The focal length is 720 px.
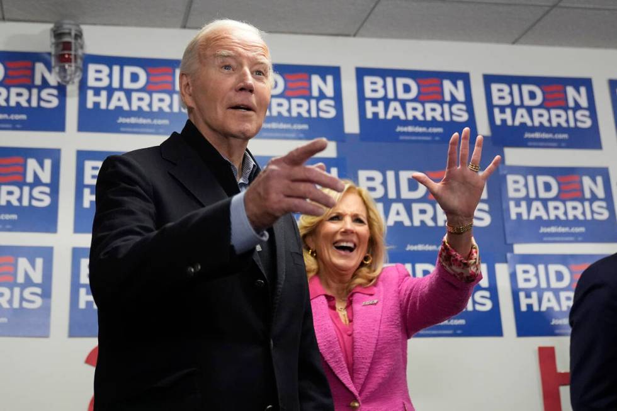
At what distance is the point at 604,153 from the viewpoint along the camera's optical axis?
3.96 meters

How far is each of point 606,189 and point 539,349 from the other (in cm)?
97

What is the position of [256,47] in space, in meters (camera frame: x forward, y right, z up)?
(1.58, -0.11, 0.35)

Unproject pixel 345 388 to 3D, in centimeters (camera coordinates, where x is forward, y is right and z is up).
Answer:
(235, 12, -60)

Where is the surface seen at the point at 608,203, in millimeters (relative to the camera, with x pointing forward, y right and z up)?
(3873, 1619, 10)

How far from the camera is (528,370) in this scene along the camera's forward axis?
3.58 meters

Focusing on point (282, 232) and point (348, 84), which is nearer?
point (282, 232)

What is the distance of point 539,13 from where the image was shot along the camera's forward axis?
3771mm

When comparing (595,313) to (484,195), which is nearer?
(595,313)

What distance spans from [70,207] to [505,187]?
7.22 ft

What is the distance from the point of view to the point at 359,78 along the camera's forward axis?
383cm

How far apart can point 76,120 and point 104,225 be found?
2455 mm

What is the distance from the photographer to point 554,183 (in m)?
3.85

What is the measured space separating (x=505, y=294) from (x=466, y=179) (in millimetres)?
2033

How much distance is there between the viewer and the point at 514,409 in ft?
11.6

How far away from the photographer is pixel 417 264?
11.8ft

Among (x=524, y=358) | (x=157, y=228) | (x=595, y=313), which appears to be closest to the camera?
(x=157, y=228)

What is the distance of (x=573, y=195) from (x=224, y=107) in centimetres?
286

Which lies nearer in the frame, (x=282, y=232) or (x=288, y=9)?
(x=282, y=232)

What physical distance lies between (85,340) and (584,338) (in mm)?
2113

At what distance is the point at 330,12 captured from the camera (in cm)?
365

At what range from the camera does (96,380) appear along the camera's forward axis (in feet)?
4.05

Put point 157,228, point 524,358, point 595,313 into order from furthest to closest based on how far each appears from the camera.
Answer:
point 524,358
point 595,313
point 157,228
